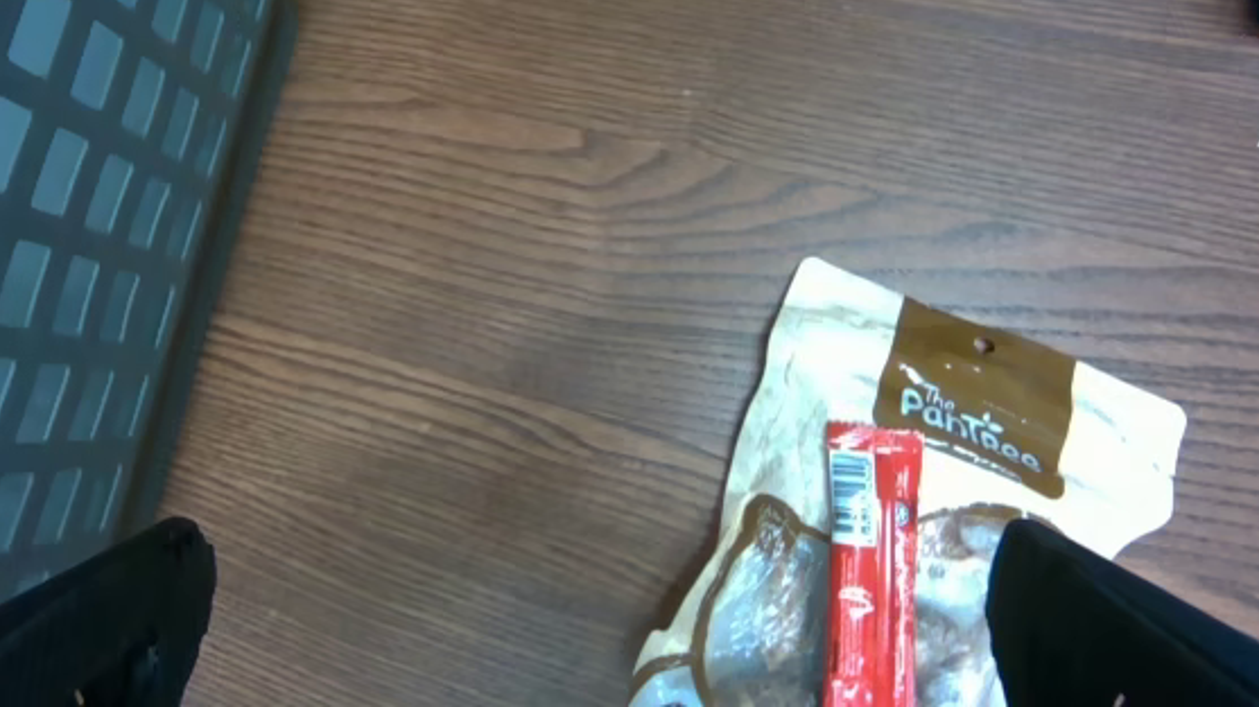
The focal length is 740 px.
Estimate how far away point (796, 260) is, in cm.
31.3
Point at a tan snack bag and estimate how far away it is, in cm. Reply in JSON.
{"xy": [1052, 443], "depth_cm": 27.0}
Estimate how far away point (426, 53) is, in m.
0.355
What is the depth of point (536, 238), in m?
0.330
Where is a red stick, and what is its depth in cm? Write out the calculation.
Location: (875, 457)
Edges: (830, 565), (914, 567)
Apparent size = √((914 − 830)² + (567 − 565)²) = 84 px
Real size ≈ 2.8 cm
Depth = focal length × real size ÷ apparent size = 740 × 2.8 ÷ 84 = 24.7 cm
